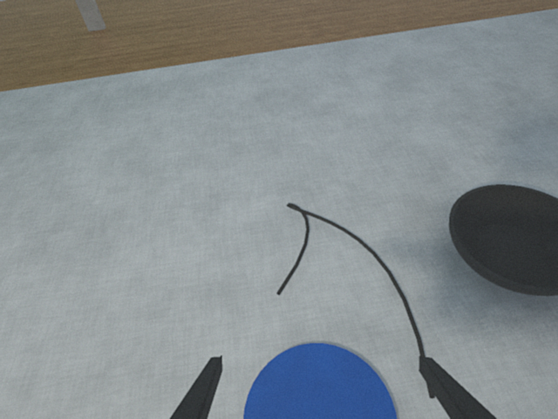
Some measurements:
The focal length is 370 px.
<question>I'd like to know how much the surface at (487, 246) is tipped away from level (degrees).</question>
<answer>0</answer>
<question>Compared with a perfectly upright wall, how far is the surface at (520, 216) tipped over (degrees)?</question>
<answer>45</answer>
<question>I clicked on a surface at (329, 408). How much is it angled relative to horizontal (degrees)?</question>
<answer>0</answer>
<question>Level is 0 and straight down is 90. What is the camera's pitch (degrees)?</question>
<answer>46</answer>
